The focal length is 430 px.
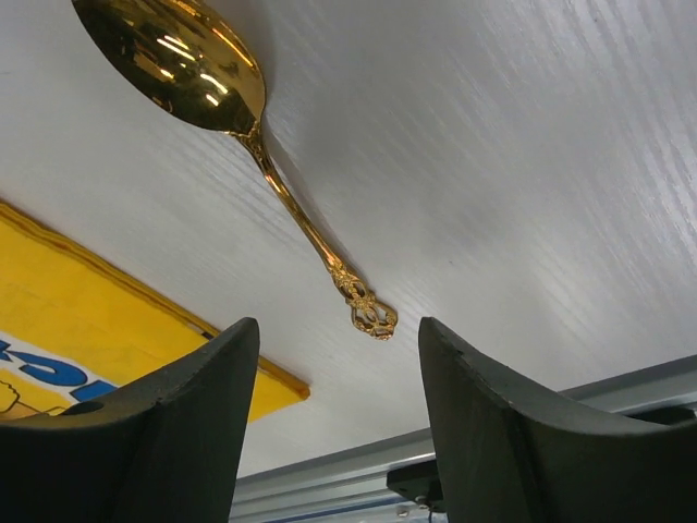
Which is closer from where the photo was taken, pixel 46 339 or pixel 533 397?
pixel 533 397

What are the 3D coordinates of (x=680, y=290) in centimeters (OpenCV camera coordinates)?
(12.8, 1.0, 16.2)

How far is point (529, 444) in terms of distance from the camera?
6.1cm

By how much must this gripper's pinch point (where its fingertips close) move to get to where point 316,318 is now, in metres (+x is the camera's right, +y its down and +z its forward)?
(-0.011, 0.005, 0.049)

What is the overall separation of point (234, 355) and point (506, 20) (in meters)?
0.110

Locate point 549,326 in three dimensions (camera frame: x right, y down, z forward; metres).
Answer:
(0.088, 0.027, 0.185)

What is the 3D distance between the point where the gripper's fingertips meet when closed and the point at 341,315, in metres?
0.045

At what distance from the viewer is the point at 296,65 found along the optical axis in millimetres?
118

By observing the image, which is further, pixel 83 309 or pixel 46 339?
pixel 46 339

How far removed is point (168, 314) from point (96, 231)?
0.050m

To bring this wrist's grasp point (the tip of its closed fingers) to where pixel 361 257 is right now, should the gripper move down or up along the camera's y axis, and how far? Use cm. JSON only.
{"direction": "up", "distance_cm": 2.3}

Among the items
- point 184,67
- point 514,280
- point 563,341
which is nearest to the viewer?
point 184,67

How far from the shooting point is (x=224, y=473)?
105mm

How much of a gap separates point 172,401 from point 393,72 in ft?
0.321

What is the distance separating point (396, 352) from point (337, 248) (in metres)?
0.073

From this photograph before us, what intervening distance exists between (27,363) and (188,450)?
0.238 metres

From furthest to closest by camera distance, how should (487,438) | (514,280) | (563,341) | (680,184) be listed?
(563,341), (514,280), (680,184), (487,438)

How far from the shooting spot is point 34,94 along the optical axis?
132mm

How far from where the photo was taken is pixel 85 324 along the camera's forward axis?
0.712ft

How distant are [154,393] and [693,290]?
0.188m

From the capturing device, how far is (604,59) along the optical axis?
10.9 centimetres

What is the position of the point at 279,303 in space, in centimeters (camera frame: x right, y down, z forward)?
(-3.1, 1.7, 19.3)

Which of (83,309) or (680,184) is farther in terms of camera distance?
(83,309)

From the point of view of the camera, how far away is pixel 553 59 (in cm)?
11.0

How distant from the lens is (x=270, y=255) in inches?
6.76

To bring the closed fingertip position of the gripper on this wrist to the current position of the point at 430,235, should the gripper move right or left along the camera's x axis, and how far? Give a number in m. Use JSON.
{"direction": "right", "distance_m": 0.034}

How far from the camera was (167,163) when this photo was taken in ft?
0.478
